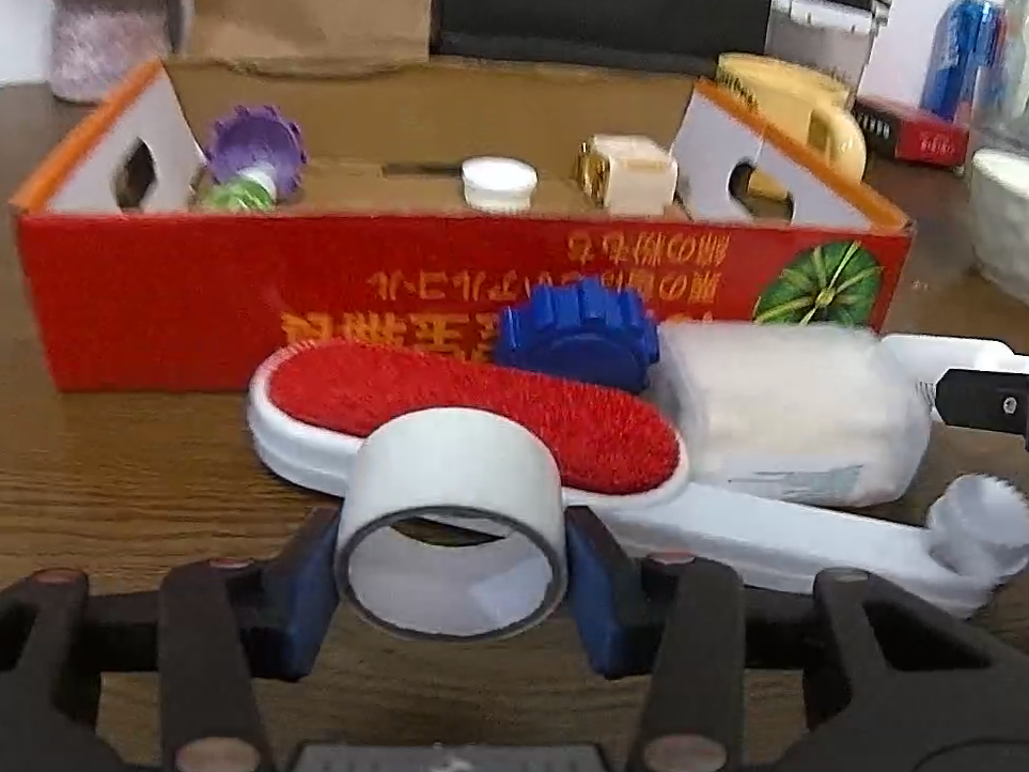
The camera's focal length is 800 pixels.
### Suppose a depth sensor read the grey-white tape roll as exactly as far away as the blue toothed cap at x=577, y=334, and the reading for the blue toothed cap at x=577, y=334 was accurate. Was the reading for the grey-white tape roll too high or too low?
too high

### Does the left side of the frame lie nearer to the red cardboard box at x=353, y=312 than the right side does?
yes

### If each half of the frame held a separate inventory, which half's inventory, left or right, would be missing the red cardboard box at x=353, y=312?
right

